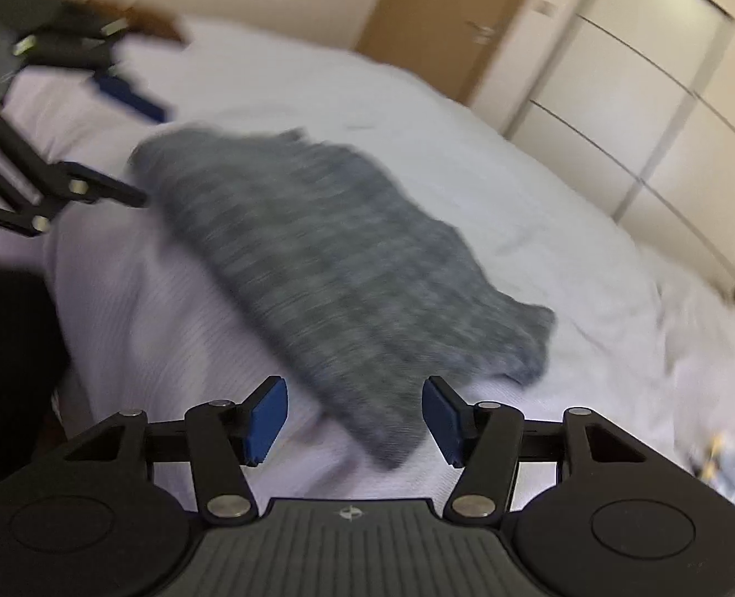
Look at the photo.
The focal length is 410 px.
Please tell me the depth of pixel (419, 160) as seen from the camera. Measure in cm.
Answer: approximately 63.0 centimeters
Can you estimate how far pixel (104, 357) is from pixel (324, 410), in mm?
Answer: approximately 138 millimeters
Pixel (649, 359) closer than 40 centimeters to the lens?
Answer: no
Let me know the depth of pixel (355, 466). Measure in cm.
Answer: approximately 19.8 centimeters
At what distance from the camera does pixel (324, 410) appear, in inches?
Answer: approximately 8.1 inches
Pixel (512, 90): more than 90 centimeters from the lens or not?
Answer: yes
